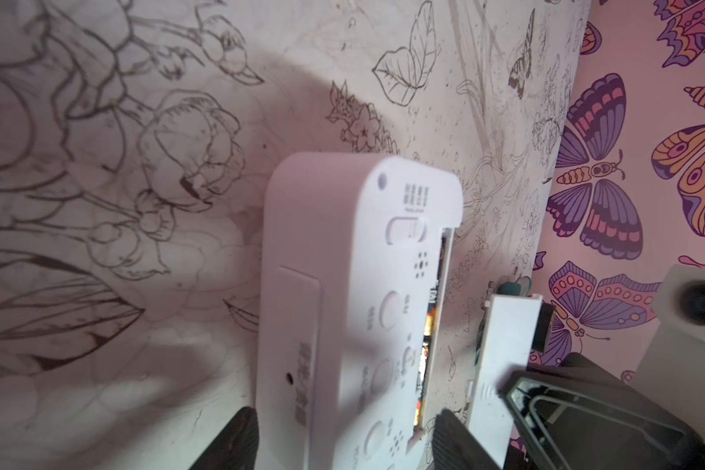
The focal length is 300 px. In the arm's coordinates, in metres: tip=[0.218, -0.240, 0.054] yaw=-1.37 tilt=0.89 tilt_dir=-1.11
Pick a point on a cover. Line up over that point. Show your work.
Cover: at (505, 337)
Where the gripper would land: (347, 425)
Offset right in the image ≈ 0.094 m
Offset up in the image ≈ -0.001 m
Image right, in the arm's axes = (cos(yaw), sin(yaw)) = (cos(-1.37), sin(-1.37)) = (0.199, -0.980)
Image up, in the arm's axes = (-sin(yaw), cos(yaw)) = (0.980, 0.199)
Move = offset right × image right + offset up × image up = 0.094 × (0.199, -0.980) + (-0.001) × (0.980, 0.199) = (0.018, -0.092) m
Target = tip + move = (0.218, -0.240) + (0.018, -0.092) = (0.236, -0.332) m
Length of the move = √(0.018² + (-0.092)²) = 0.094 m
Already lined up (within 0.02 m)? 0.094 ≥ 0.02, so no
